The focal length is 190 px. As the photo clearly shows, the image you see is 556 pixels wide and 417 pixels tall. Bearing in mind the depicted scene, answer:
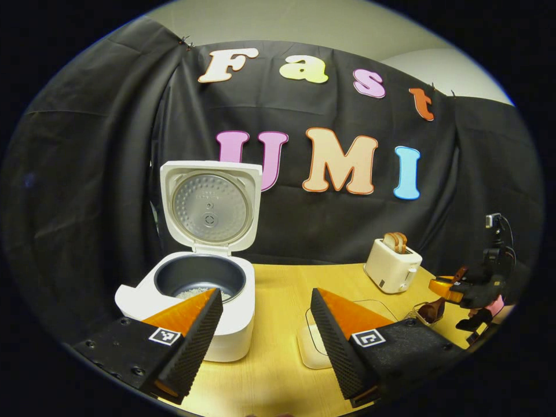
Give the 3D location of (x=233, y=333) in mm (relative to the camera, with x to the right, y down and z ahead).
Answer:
(-56, 187, 184)

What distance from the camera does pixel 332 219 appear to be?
30.83 inches

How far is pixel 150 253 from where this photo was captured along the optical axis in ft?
2.240

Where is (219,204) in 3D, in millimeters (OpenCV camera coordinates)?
(-133, -10, 404)

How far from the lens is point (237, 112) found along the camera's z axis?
2.265 feet

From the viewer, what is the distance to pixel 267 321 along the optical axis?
388mm

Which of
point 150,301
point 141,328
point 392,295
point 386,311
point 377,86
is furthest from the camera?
point 377,86

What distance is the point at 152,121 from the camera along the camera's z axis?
0.568 m

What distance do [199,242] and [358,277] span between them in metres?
0.582

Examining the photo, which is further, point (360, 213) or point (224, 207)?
point (360, 213)

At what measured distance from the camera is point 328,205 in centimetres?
76.9

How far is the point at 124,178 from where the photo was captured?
0.515 metres

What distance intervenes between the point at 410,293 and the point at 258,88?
1.111 metres

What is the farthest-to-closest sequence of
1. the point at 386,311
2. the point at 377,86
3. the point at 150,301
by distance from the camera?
the point at 377,86, the point at 386,311, the point at 150,301

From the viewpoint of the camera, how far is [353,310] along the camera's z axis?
0.100 metres

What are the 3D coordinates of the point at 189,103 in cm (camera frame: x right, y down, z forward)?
(-40.3, -55.6, 65.9)

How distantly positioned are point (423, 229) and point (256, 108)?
1034 millimetres

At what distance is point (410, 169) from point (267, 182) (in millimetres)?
675

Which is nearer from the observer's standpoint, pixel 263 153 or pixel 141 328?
pixel 141 328

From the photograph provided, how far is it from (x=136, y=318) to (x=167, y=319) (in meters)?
0.182

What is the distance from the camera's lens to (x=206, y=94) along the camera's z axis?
0.671 m

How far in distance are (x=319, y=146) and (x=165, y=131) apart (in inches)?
25.65

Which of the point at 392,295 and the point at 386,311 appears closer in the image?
the point at 386,311
